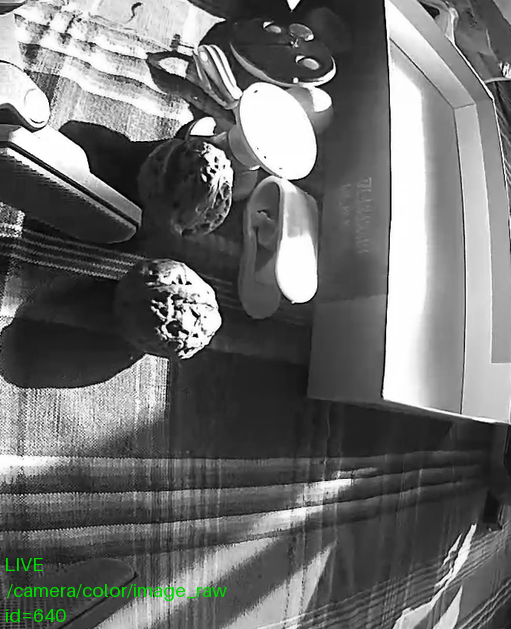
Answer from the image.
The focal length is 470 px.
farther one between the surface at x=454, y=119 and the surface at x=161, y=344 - the surface at x=454, y=119
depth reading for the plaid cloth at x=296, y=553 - 17.2 cm
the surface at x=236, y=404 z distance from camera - 16.0 cm
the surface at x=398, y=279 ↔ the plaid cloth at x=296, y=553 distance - 14.1 cm
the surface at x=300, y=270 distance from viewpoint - 15.4 cm
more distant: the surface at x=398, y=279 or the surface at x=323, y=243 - the surface at x=398, y=279
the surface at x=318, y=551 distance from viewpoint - 18.1 cm
